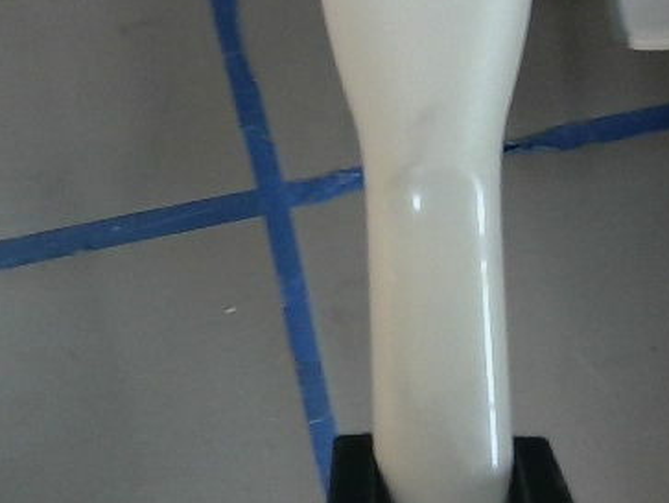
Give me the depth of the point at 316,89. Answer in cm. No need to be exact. Maybe 31 cm.
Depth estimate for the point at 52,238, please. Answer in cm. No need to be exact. Depth: 31 cm.
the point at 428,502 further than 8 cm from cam yes
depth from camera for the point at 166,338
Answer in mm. Maybe 316 mm.
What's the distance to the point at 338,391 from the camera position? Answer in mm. Around 327 mm.
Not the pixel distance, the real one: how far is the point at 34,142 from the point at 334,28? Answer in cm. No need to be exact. Best guess: 19 cm.
